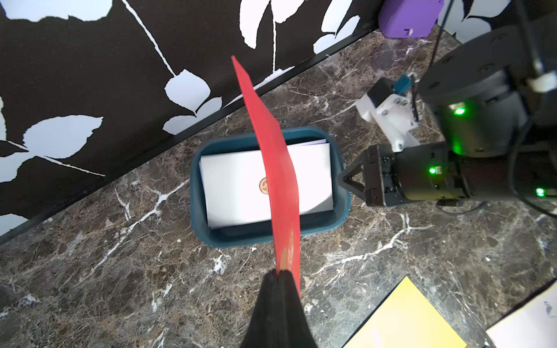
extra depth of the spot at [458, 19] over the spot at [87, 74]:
21.8 cm
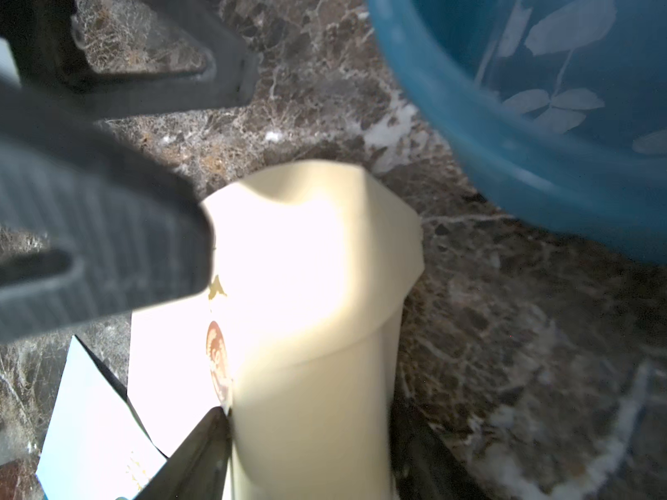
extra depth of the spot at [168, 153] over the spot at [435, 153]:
5.7 cm
